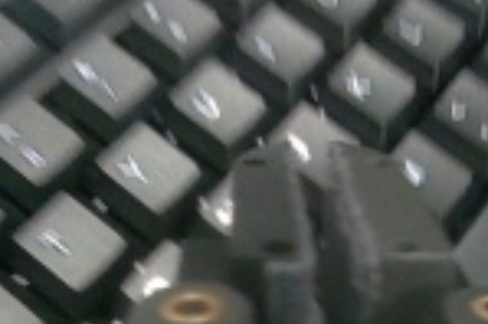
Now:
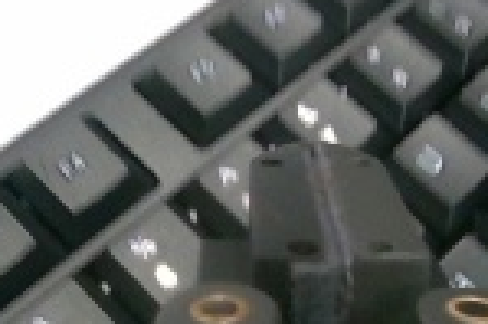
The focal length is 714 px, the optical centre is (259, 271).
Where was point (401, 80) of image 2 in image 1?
[178, 31]
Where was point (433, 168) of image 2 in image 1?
[208, 109]
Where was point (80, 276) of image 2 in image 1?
out of view
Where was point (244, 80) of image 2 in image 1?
[24, 42]
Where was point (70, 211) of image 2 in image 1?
out of view
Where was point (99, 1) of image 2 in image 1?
out of view
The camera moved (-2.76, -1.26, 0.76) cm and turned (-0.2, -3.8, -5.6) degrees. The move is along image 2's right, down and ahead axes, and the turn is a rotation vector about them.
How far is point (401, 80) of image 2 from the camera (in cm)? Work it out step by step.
Same point in image 1: (178, 31)
Lens distortion: small
Without the rotation = (178, 31) rotated by (0.2, 3.8, 5.6) degrees = (249, 25)
Disparity in x = 249 − 401 = -152 px
Pixels from centre = 249 − 259 = -10 px
Depth = (focal length × move right − pixels from centre × move ahead) / disparity = (714 × (-2.76) − (-10) × 0.76) / (-152) = (-1970.64 − (-7.6)) / (-152) = -1963.04 / (-152) = 12.9 cm
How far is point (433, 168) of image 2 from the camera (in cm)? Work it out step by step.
Same point in image 1: (208, 109)
Lens distortion: small
Without the rotation = (208, 109) rotated by (0.2, 3.8, 5.6) degrees = (271, 105)
Disparity in x = 271 − 433 = -162 px
Pixels from centre = 271 − 259 = 12 px
Depth = (focal length × move right − pixels from centre × move ahead) / disparity = (714 × (-2.76) − 12 × 0.76) / (-162) = (-1970.64 − 9.12) / (-162) = -1979.76 / (-162) = 12.2 cm
